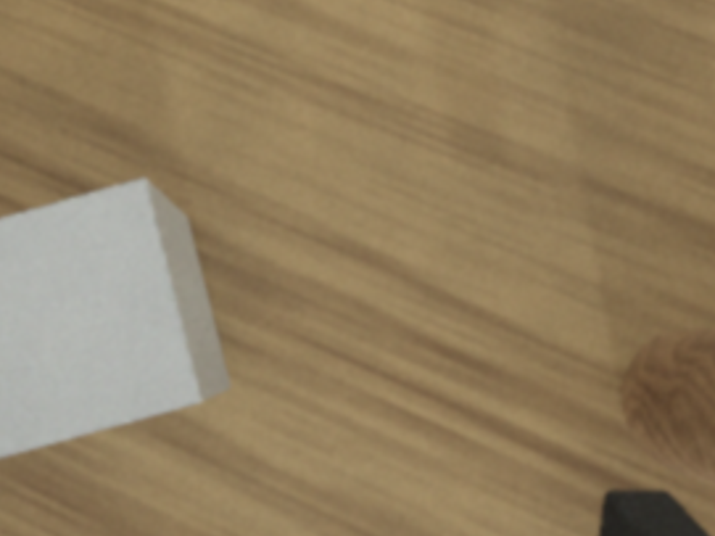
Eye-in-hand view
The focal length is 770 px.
Question: Which is at a greater distance from the camera, the point at (373,378) or the point at (72,363)? Use a full sentence.
Answer: Between the point at (373,378) and the point at (72,363), the object deeper in the scene is the point at (373,378).

Question: Tell me the distance from the viewpoint to the point at (370,223). Use a full sentence.
Answer: The depth at the point at (370,223) is 16.6 centimeters.

Question: Find the depth of the point at (130,25). Use a full sentence.
Answer: In this image, the depth of the point at (130,25) is roughly 16.8 centimeters.

Question: How far off is the point at (370,223) from the point at (494,133)? Use a full sentence.
Answer: A straight line from the point at (494,133) to the point at (370,223) would be 3.3 centimeters long.

